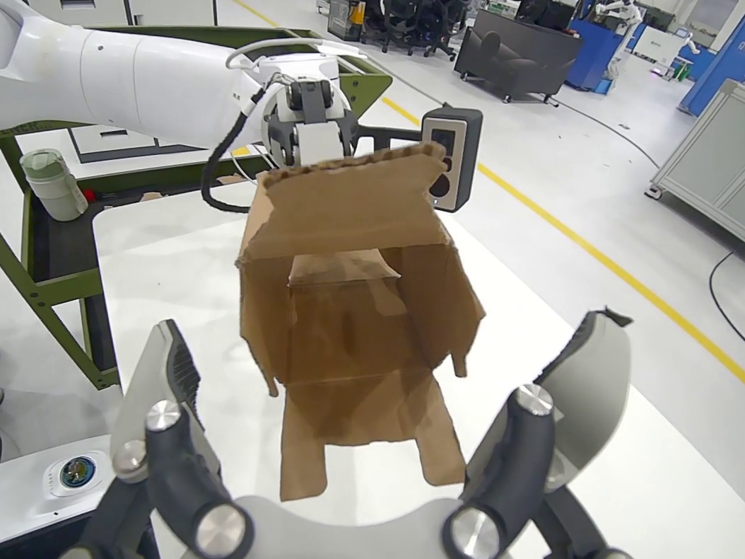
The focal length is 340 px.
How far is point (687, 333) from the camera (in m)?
1.520
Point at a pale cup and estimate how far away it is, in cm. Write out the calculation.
Pixel: (52, 181)
Edge pixels: (34, 151), (73, 220)
Span in pixels = √((73 - 34)² + (220 - 151)²) = 79 px
True span ≈ 15.4 cm
Depth = focal length × true span / span in pixels = 340 × 15.4 / 79 = 66.3 cm
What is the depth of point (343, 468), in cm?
35.4
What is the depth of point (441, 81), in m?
3.658
